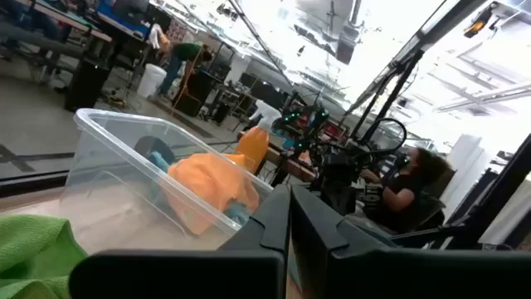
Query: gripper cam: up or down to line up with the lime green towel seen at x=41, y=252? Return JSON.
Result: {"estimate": "down"}
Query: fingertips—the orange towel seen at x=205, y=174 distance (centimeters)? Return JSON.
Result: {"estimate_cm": 33.2}
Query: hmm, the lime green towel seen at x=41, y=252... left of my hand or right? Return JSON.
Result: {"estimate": "left"}
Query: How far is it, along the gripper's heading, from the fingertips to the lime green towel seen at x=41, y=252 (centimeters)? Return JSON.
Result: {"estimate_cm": 9.7}
